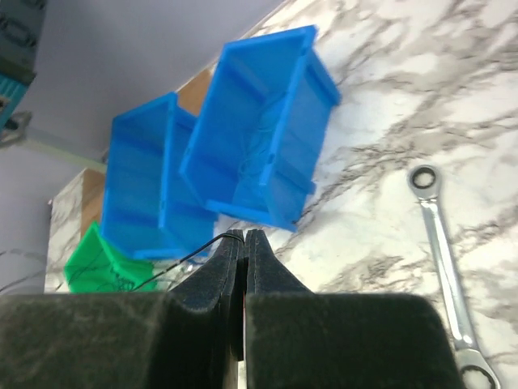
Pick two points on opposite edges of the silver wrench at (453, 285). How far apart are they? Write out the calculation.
True size: about 20.6 cm
Opposite edges: (419, 166), (478, 371)
Size in pixels = sqrt((478 - 419)^2 + (371 - 166)^2) = 213 px
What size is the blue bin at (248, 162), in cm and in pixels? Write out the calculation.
True size: about 24.6 cm
Opposite edges: (236, 217), (289, 30)
Size in pixels = sqrt((289 - 236)^2 + (217 - 30)^2) = 194 px
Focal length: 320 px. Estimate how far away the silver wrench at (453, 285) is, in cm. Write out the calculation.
Distance from the camera = focal length * true size / size in pixels = 320 * 20.6 / 213 = 30.9 cm
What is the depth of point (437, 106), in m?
0.376
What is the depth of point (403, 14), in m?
0.439
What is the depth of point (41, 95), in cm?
65.3
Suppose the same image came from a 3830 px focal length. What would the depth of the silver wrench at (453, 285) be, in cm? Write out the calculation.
Distance from the camera = focal length * true size / size in pixels = 3830 * 20.6 / 213 = 370.4 cm
